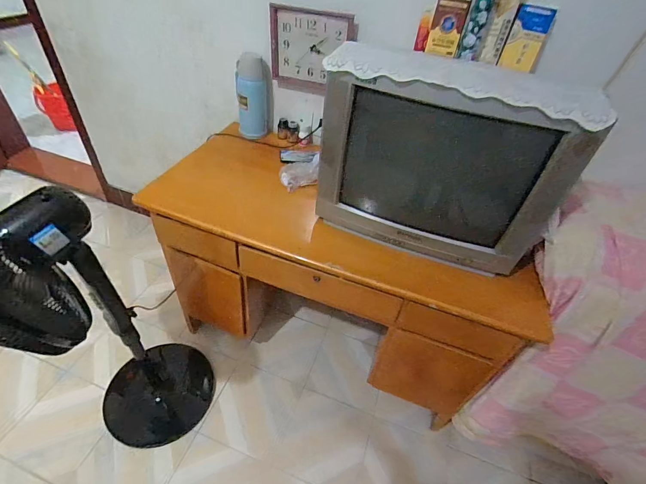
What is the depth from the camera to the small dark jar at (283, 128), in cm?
134.4
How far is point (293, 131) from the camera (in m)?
1.306
